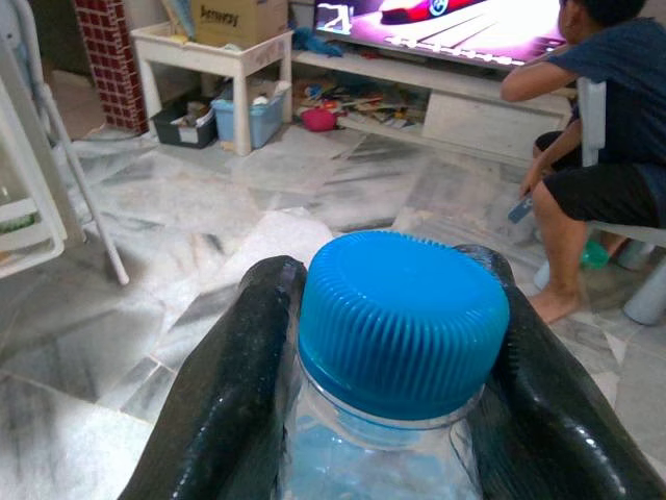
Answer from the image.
<question>Locate the blue cap and estimate the distance from the camera (centimeters). Write 'null' for anything that's not in the picture.</question>
<answer>(400, 317), 5.6 cm</answer>
